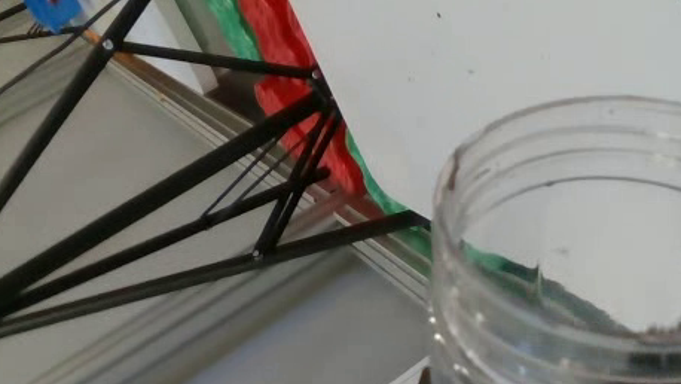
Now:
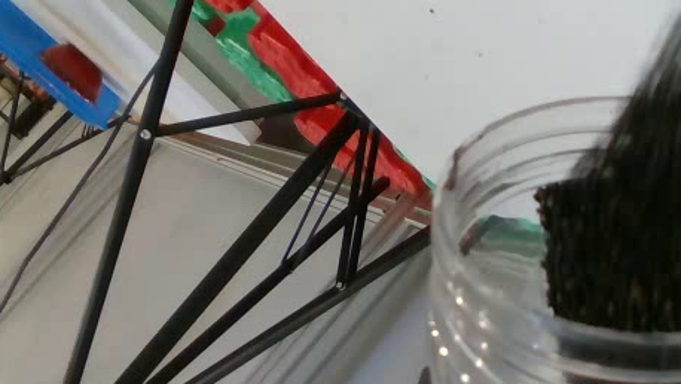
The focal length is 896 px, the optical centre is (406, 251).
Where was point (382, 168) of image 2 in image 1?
[328, 159]
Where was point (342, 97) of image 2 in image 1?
[314, 75]
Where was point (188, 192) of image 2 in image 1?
[120, 122]
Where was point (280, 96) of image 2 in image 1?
[249, 55]
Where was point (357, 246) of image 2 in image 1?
[284, 222]
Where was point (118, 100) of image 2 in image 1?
[80, 10]
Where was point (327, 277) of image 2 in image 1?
[243, 244]
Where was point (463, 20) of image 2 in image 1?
[466, 34]
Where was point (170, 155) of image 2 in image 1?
[114, 81]
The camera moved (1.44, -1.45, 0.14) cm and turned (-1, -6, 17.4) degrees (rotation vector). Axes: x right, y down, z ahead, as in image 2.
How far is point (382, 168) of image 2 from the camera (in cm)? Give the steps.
Match in image 1: (328, 159)
Lens distortion: small
With the camera's turn undone = (328, 159) rotated by (1, 6, -17.4) degrees = (394, 157)
Parallax in x = 394 - 382 = 12 px
Pixels from centre = 394 - 406 = -12 px
Depth = (focal length * move right - pixels from centre * move ahead) / parallax = (896 * 1.44 - (-12) * 0.14) / 12 = (1290.24 - (-1.68)) / 12 = 1291.92 / 12 = 107.7 cm
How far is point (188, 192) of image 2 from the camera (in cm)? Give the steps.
Match in image 1: (120, 122)
Lens distortion: small
With the camera's turn undone = (120, 122) rotated by (1, 6, -17.4) degrees = (192, 185)
Parallax in y = 185 - 192 = -7 px, too small to triangulate
Depth: about 211.8 cm
